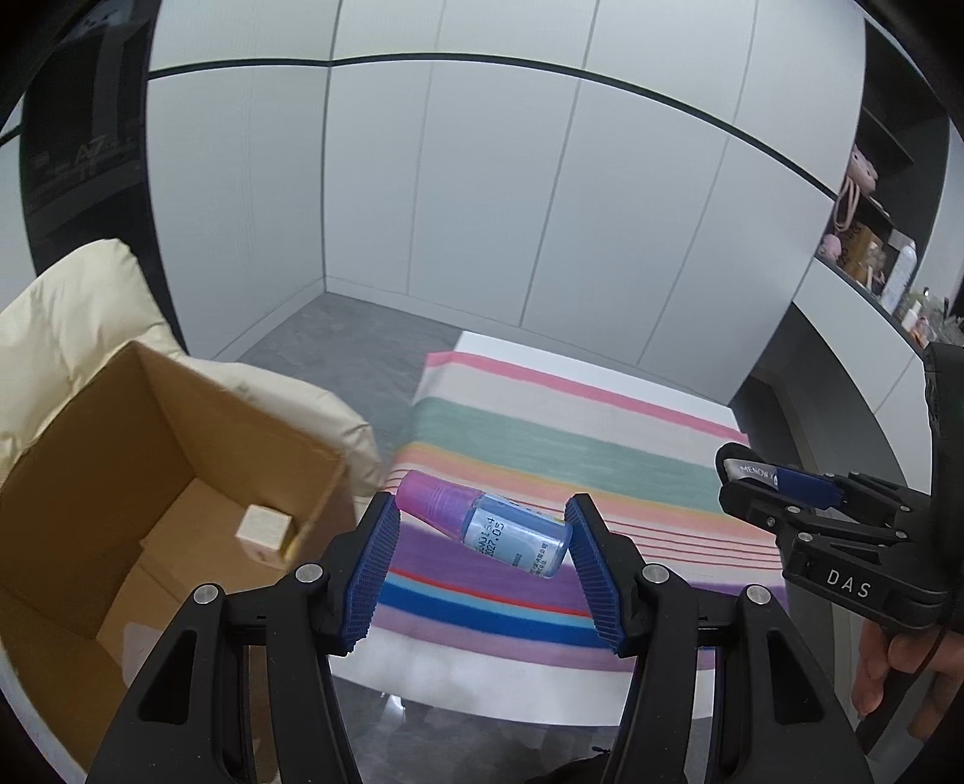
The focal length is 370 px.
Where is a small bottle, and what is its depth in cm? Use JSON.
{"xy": [500, 529], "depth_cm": 10.2}
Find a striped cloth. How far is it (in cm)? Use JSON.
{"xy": [527, 436], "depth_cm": 47.8}
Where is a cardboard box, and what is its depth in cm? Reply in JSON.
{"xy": [179, 442], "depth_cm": 32.9}
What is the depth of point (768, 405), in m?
1.483
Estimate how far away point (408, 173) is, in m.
1.086
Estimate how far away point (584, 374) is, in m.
0.598
